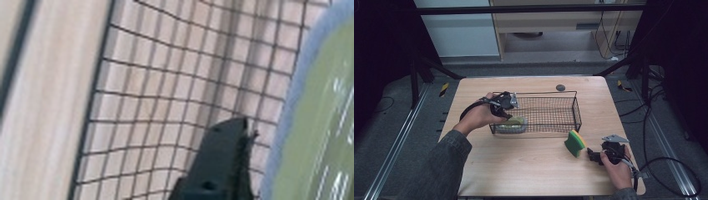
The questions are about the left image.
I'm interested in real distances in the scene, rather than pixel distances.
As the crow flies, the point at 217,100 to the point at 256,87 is 2.4 centimeters.
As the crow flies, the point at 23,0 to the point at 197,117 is 15.9 centimeters.
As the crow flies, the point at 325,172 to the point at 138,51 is 14.7 centimeters.
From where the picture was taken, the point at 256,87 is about 22.8 centimeters away.
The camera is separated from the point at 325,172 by 15.4 centimeters.
